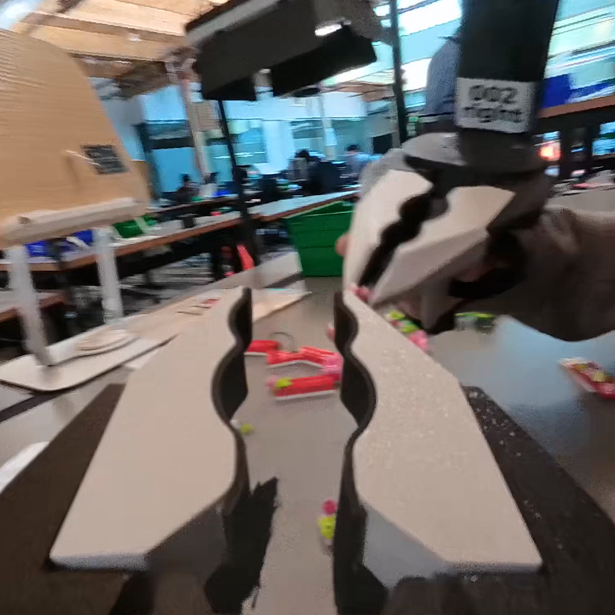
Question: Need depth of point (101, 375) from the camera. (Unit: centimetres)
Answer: 48.0 centimetres.

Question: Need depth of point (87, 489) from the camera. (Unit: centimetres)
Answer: 6.9 centimetres.

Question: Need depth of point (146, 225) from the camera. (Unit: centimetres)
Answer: 234.8 centimetres.

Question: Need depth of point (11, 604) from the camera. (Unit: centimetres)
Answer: 5.4 centimetres.

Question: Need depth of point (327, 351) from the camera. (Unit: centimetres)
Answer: 45.7 centimetres.

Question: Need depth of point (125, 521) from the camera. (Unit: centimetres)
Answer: 6.4 centimetres.

